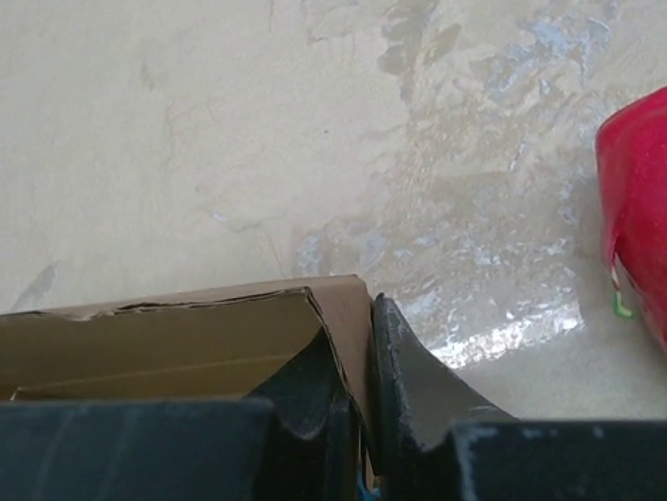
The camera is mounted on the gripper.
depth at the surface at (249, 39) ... 13 in
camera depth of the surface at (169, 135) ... 13 in
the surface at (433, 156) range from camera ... 11 in
